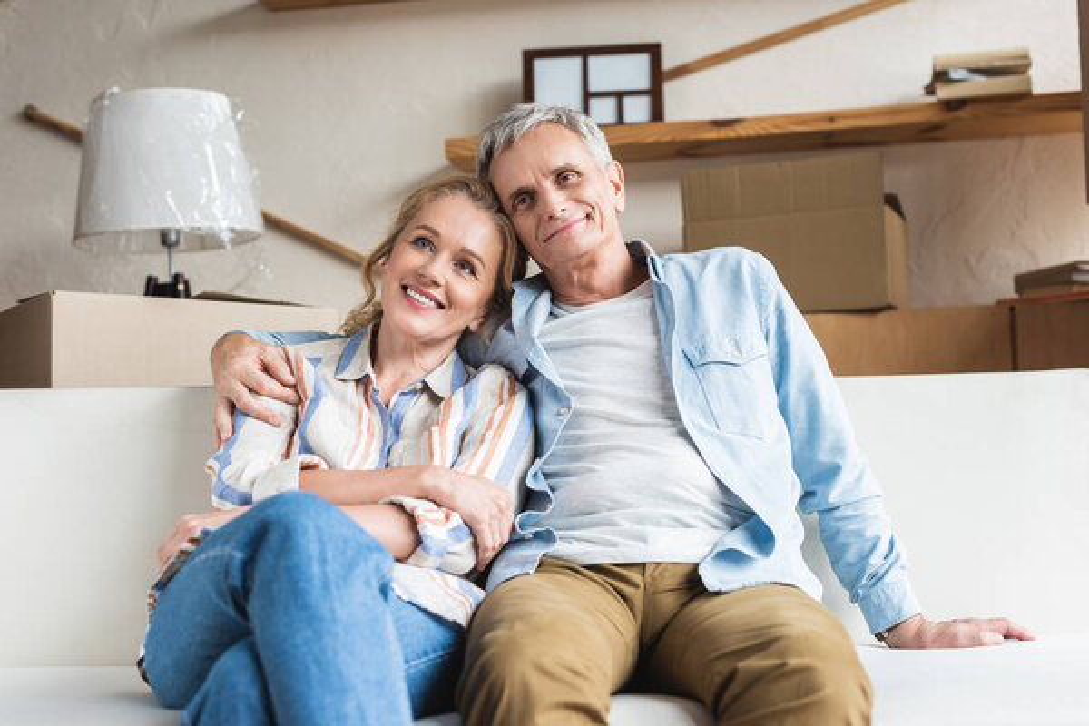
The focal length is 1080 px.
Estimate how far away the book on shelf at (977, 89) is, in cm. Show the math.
Opposite edges: (933, 92), (1032, 84)
Actual size ≈ 22.5 cm
Apparent size = √((1032 − 933)² + (92 − 84)²) = 99 px
Distance from the camera = focal length × actual size / apparent size = 1080 × 22.5 / 99 = 245.5 cm
